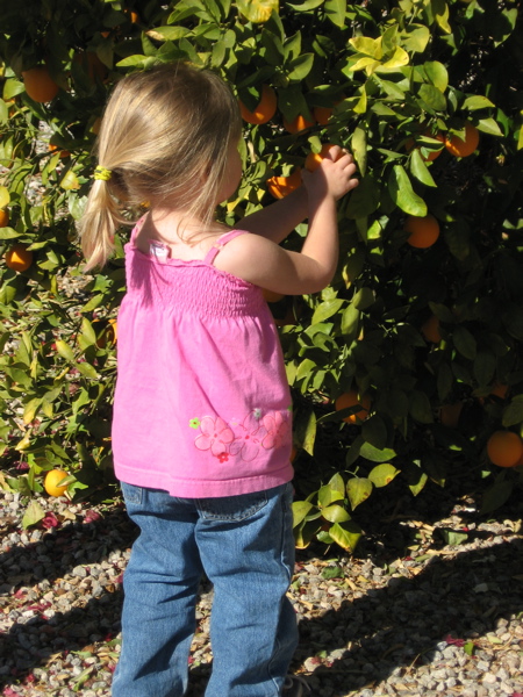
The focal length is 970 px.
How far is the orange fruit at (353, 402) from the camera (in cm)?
230.5
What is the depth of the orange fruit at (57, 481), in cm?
270.3
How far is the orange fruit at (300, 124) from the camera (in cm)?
199.6
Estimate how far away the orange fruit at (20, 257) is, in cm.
266.8
